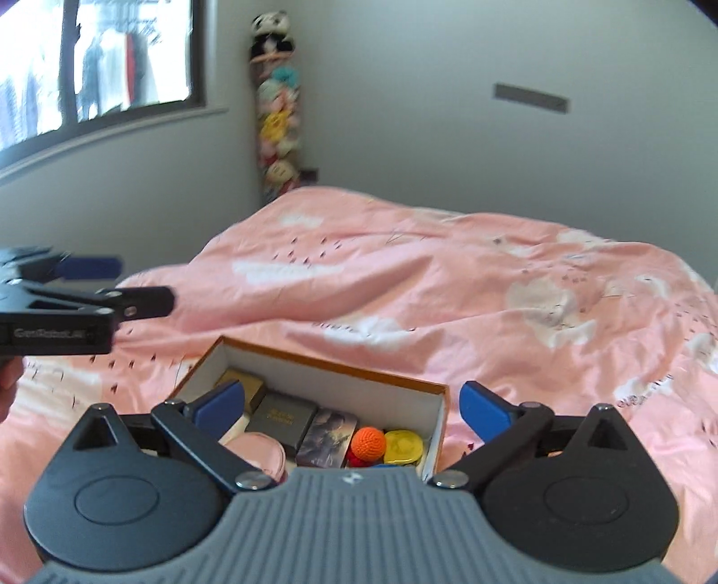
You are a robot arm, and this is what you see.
greater camera distance (the pink pouch seen at (x=263, y=452), the gold box seen at (x=253, y=387))	the gold box
the orange knitted ball seen at (x=368, y=443) aperture needed	0.042m
the orange knitted ball seen at (x=368, y=443) depth (from camera)	0.366m
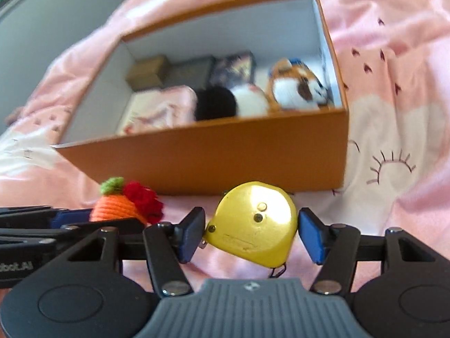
the yellow tape measure seen at (x=253, y=226) aperture needed	0.047m
the yellow tape measure seen at (x=253, y=226) depth (from camera)	0.137m
